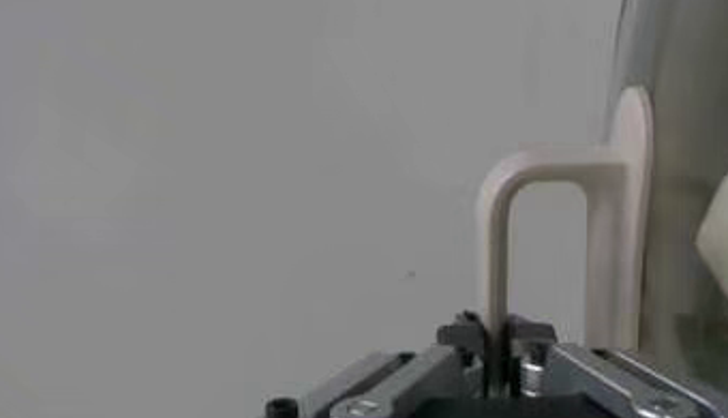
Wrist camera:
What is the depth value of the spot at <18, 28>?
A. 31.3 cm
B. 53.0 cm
B
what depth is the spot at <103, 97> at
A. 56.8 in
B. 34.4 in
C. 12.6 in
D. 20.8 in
D
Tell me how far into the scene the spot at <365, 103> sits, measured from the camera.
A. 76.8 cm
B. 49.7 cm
B
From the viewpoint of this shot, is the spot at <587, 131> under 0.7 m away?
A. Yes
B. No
A
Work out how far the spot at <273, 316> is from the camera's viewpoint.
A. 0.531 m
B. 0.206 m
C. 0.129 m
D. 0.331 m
A
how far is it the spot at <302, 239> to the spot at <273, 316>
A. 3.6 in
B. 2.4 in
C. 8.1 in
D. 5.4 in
B
